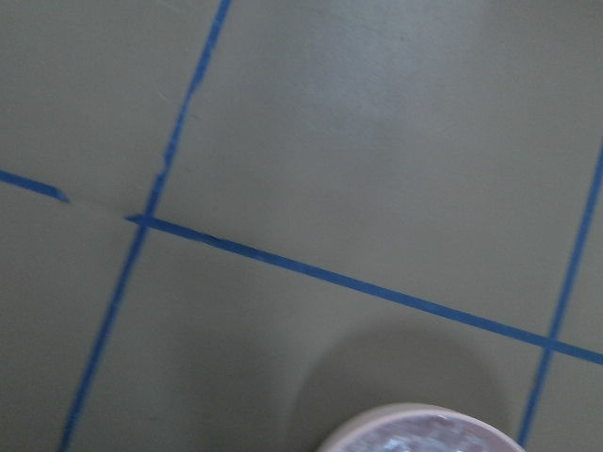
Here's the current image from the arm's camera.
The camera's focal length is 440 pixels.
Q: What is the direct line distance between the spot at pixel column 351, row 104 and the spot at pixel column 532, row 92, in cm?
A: around 18.0 cm
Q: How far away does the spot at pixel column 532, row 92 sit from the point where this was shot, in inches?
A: around 16.9 in
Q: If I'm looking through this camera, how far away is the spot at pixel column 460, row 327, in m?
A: around 0.414 m
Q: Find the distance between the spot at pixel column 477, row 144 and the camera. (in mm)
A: around 424 mm
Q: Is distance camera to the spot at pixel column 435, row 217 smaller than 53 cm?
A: yes
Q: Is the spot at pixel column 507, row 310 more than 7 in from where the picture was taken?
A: yes
